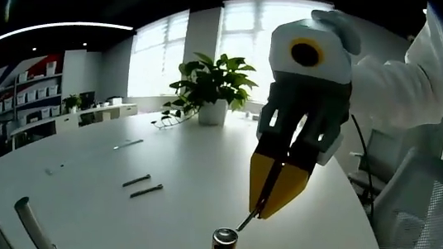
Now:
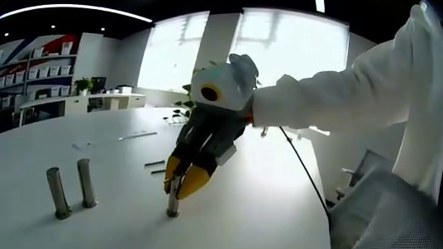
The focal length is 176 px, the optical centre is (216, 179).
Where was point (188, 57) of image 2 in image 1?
[174, 59]
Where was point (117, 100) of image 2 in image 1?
[109, 112]
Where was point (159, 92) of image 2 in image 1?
[150, 98]
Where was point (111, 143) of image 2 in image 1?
[88, 160]
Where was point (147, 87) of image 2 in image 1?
[137, 95]
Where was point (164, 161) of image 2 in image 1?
[151, 176]
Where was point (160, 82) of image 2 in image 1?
[150, 88]
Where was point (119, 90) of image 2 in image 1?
[109, 102]
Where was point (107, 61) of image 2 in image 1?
[93, 75]
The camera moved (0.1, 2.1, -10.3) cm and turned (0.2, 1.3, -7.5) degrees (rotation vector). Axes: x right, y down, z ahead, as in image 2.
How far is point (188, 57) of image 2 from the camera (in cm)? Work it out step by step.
Match in image 1: (174, 59)
Lens distortion: too large to triangulate
Depth ≈ 279.9 cm
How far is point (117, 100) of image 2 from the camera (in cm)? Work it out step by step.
Match in image 1: (109, 112)
Lens distortion: too large to triangulate
Depth ≈ 286.3 cm
